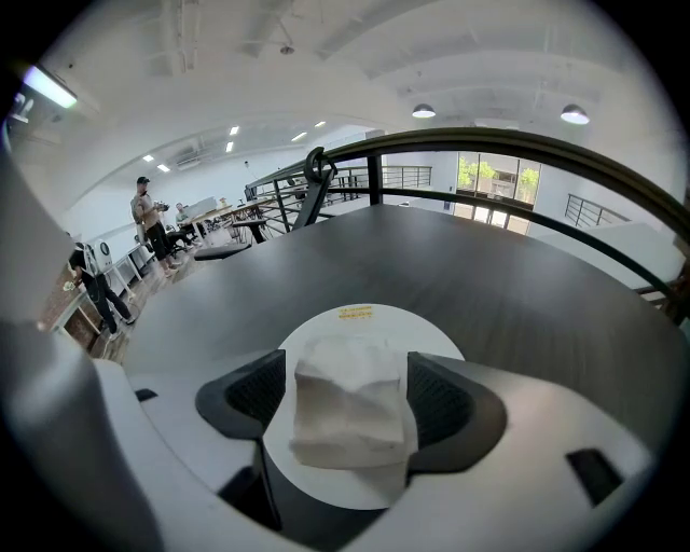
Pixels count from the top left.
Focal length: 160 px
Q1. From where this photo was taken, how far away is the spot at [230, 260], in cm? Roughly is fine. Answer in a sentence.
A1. The z-distance from the camera to the spot at [230, 260] is 35 centimeters.

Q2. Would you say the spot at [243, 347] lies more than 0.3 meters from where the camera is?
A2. no

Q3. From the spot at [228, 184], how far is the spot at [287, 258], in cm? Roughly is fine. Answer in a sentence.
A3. The spot at [228, 184] and the spot at [287, 258] are 804 centimeters apart.

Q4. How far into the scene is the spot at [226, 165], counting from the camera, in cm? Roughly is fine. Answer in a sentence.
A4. Looking through the camera, the spot at [226, 165] is about 509 centimeters away.

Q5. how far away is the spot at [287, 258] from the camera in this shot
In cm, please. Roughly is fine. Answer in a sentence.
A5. From where the picture was taken, the spot at [287, 258] is about 32 centimeters away.

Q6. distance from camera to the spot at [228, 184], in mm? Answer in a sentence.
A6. The spot at [228, 184] appears at a camera distance of 5517 millimeters.

